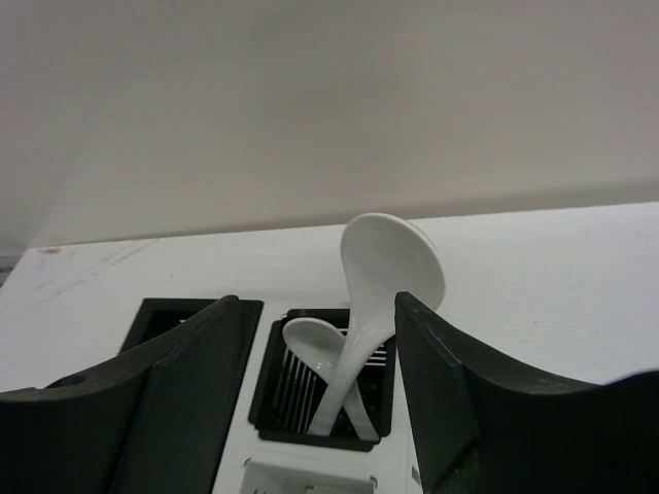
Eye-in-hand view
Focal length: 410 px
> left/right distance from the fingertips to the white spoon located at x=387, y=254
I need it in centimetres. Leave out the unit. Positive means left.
-3.6
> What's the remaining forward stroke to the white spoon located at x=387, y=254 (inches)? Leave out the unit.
2.2
